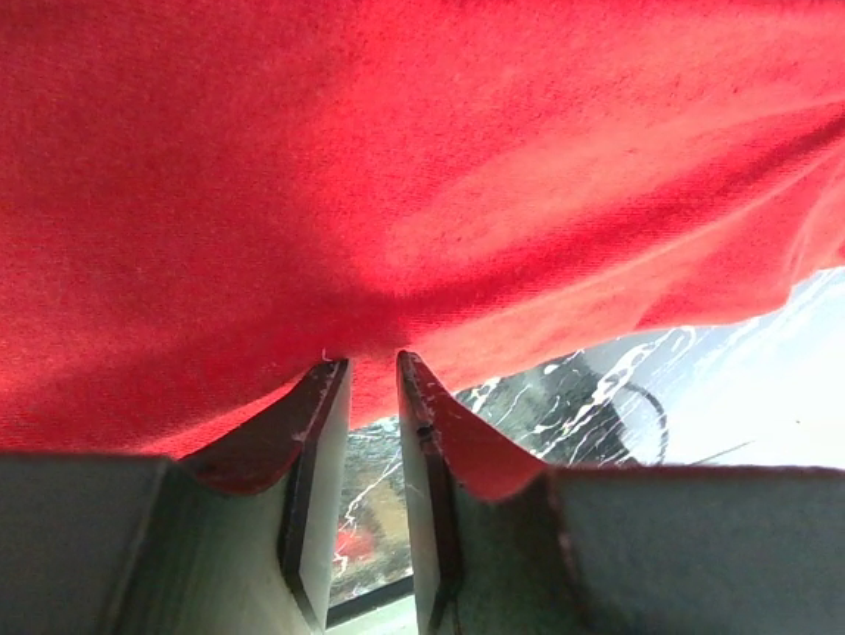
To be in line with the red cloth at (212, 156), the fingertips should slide 2.4 cm left.
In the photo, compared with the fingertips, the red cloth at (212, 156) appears higher.
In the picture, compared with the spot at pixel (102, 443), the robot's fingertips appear higher.
